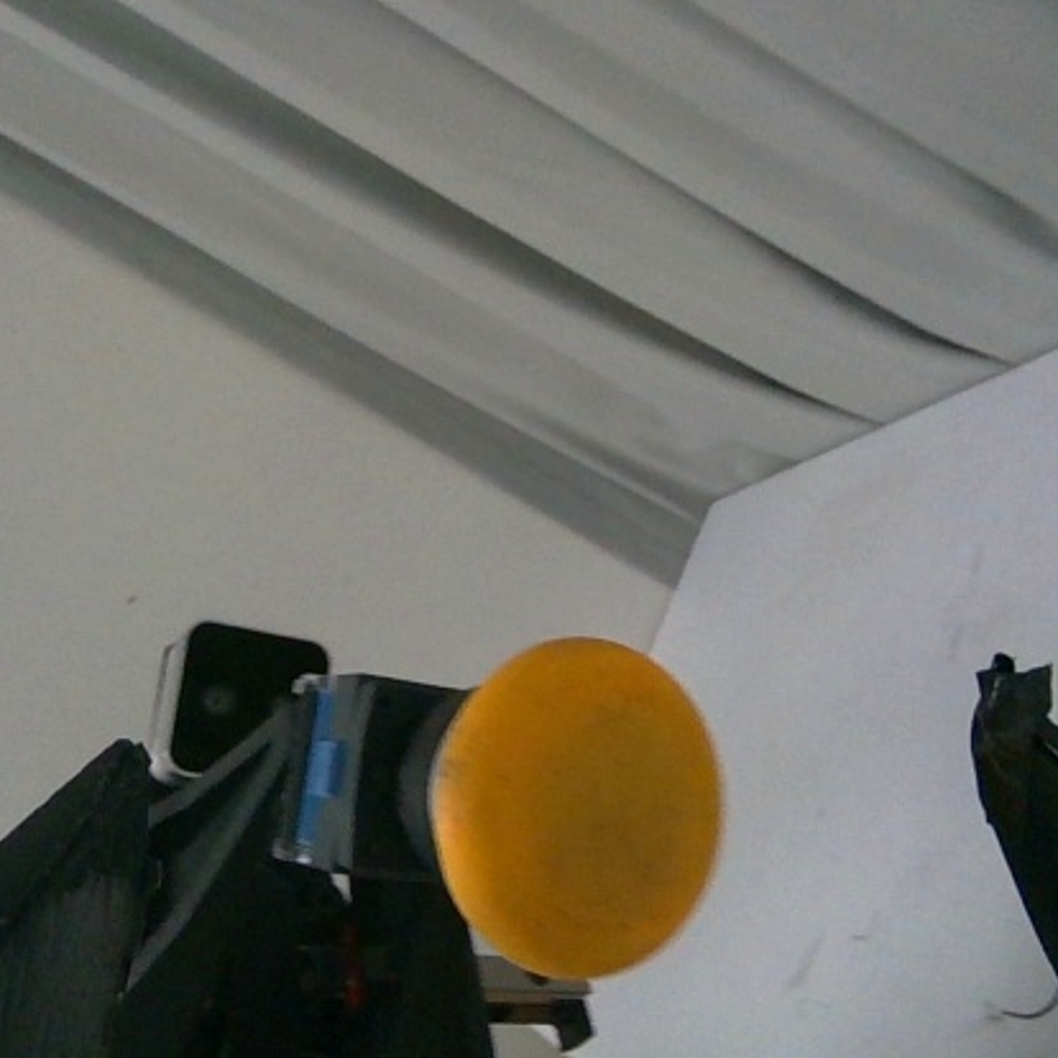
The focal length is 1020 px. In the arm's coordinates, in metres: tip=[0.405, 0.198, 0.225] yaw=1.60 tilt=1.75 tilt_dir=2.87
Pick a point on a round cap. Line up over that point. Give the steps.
Round cap: pixel (581, 808)
Where the gripper would land: right of the picture
Error right in the picture ≈ -0.007 m
Error up in the picture ≈ 0.013 m
Picture right, in the arm's axes = (cos(yaw), sin(yaw)) = (cos(1.60), sin(1.60)) = (-0.029, 1.000)
Picture up, in the arm's axes = (-sin(yaw), cos(yaw)) = (-1.000, -0.029)
Move = error right × picture right + error up × picture up = -0.007 × (-0.029, 1.000) + 0.013 × (-1.000, -0.029) = (-0.013, -0.007) m
Target = tip + move = (0.405, 0.198) + (-0.013, -0.007) = (0.392, 0.191) m
Distance to move = √((-0.013)² + (-0.007)²) = 0.015 m
Lined up to begin with (within 0.02 m)? 0.015 < 0.02, so yes
